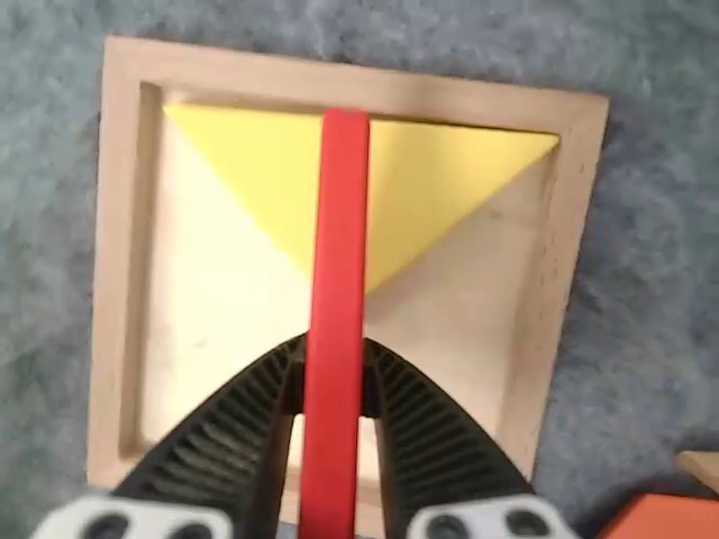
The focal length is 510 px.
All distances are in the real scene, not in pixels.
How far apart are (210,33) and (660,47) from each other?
11.3cm

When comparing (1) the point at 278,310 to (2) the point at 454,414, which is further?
(1) the point at 278,310

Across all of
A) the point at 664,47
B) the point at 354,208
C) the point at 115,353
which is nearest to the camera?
the point at 354,208

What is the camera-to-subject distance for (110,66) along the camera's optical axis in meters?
0.13

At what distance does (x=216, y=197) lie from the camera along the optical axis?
140mm

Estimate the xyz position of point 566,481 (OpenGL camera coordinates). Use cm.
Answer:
(5.9, -6.0, -14.2)

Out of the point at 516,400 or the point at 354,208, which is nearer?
the point at 354,208

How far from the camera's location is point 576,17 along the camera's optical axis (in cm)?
12.4

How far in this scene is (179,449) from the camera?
0.09 meters

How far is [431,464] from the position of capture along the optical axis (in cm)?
8.7

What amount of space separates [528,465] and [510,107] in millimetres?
90

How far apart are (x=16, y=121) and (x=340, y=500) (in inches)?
5.47

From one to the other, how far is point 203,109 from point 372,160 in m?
0.04

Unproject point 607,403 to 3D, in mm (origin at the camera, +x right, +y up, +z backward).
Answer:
(68, -37, -137)

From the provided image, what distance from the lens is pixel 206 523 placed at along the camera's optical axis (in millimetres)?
72

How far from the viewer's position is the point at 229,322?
145mm

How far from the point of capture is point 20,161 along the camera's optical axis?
0.489 feet

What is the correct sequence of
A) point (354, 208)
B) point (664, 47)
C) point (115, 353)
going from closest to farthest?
1. point (354, 208)
2. point (664, 47)
3. point (115, 353)

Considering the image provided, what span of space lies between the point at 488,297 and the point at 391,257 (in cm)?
2.8

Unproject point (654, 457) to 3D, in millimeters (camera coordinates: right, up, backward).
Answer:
(81, -52, -137)

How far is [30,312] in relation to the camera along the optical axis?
0.16 meters

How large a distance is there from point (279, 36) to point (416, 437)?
0.346 ft

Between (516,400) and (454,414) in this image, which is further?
(516,400)
